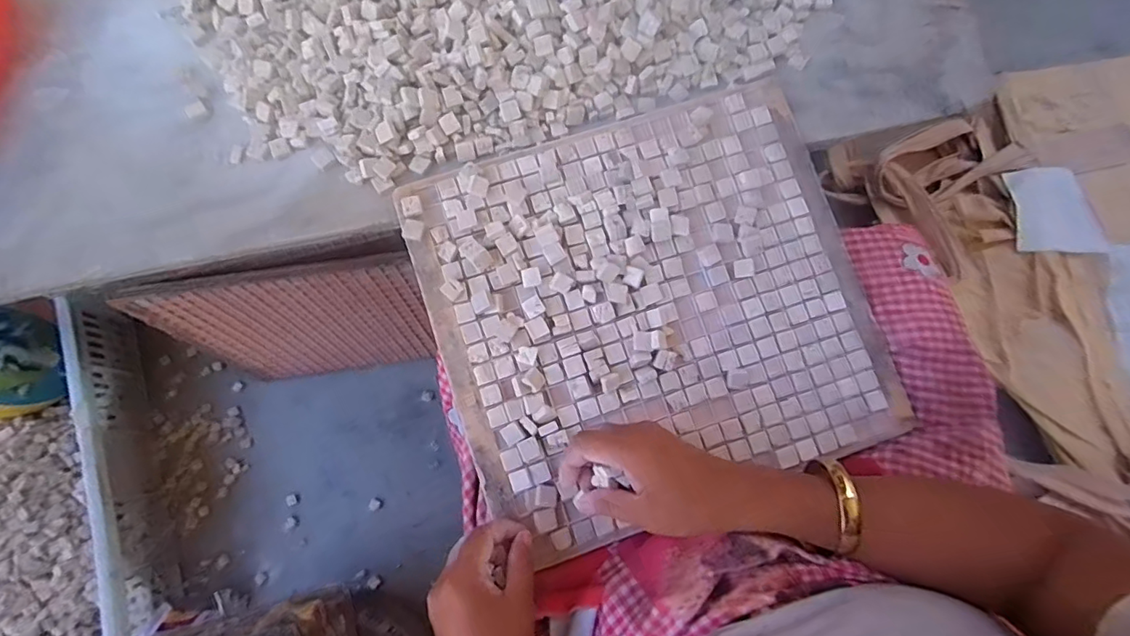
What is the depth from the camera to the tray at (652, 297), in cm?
44.1
